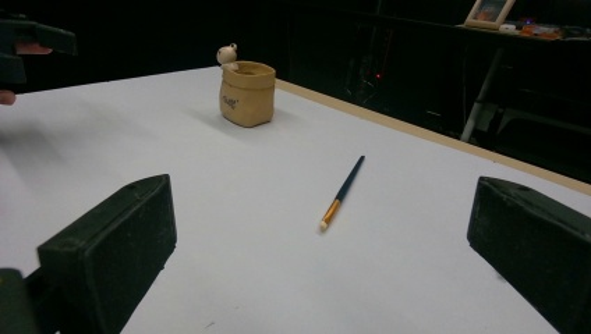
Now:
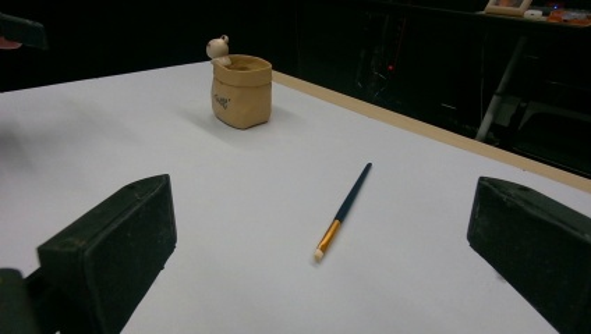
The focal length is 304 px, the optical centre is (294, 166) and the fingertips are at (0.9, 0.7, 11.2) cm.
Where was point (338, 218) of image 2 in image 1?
[338, 198]
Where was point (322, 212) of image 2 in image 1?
[323, 193]
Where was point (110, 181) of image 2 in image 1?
[133, 171]
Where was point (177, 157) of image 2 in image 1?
[192, 151]
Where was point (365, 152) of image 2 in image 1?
[360, 148]
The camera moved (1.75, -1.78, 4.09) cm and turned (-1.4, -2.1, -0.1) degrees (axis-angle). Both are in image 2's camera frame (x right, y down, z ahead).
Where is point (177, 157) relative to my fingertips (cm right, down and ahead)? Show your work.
In image 1: (192, 151)
Lens distortion: small
Without the rotation = (192, 151) rotated by (1.4, 2.1, 0.1) degrees = (204, 144)
Parallax in x = 204 - 177 = 27 px
Pixels from centre = 204 - 294 = -90 px
Depth = (focal length × move right - pixels from centre × move ahead) / parallax = (304 × 1.75 - (-90) × 4.09) / 27 = (532 - (-368.1)) / 27 = 900.1 / 27 = 33.3 cm
Right of the camera = (x - centre x) × depth / focal length = (177 - 294) × 33.3 / 304 = -12.8 cm
Down from the camera = (y - centre y) × depth / focal length = (157 - 166) × 33.3 / 304 = -1.0 cm
From the fingertips = (right, down, depth) - fingertips = (-12.8, -1.0, 33.3) - (0.9, 0.7, 11.2) = (-13.7, -1.7, 22.1) cm
Between the fingers? no
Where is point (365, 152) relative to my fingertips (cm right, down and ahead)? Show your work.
In image 1: (360, 148)
Lens distortion: small
Without the rotation = (360, 148) rotated by (1.4, 2.1, 0.1) degrees = (372, 140)
Parallax in y = 140 - 152 = -12 px
Pixels from centre = 140 - 166 = -26 px
Depth = (focal length × move down - pixels from centre × move ahead) / parallax = (304 × (-1.78) - (-26) × 4.09) / (-12) = (-541.12 - (-106.34)) / (-12) = -434.78 / (-12) = 36.2 cm
Right of the camera = (x - centre x) × depth / focal length = (365 - 294) × 36.2 / 304 = 8.5 cm
Down from the camera = (y - centre y) × depth / focal length = (152 - 166) × 36.2 / 304 = -1.7 cm
From the fingertips = (right, down, depth) - fingertips = (8.5, -1.7, 36.2) - (0.9, 0.7, 11.2) = (7.6, -2.4, 25.0) cm
Between the fingers? no
